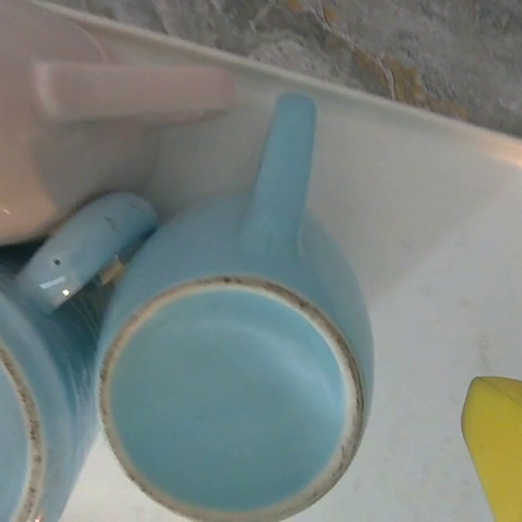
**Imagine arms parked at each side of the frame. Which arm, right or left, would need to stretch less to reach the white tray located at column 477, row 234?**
Right.

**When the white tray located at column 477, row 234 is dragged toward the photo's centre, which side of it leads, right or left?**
Left.

